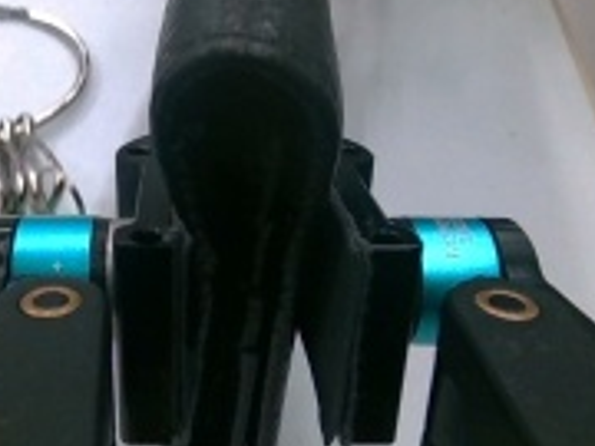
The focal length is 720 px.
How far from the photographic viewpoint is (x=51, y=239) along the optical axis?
84mm

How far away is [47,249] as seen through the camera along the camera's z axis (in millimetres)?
84

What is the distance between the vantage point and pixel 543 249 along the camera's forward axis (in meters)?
0.20

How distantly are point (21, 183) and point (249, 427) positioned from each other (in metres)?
0.11

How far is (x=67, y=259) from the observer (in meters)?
0.08

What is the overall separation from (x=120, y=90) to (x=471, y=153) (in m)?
0.11

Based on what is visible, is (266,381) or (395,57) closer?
(266,381)

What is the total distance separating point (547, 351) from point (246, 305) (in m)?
0.03

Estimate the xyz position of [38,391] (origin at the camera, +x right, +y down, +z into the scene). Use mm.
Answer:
(-22, 14, 58)

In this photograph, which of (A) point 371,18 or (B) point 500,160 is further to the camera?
(A) point 371,18

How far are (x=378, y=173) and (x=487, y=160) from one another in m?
0.03

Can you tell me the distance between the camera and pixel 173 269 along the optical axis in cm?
7.9

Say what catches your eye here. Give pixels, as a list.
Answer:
- folded wallet (252, 37)

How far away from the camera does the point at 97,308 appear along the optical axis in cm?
7.0

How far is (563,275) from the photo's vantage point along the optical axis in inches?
7.62

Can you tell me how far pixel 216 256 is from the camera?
0.09 metres

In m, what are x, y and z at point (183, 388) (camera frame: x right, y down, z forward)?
(-0.014, 0.020, 0.086)
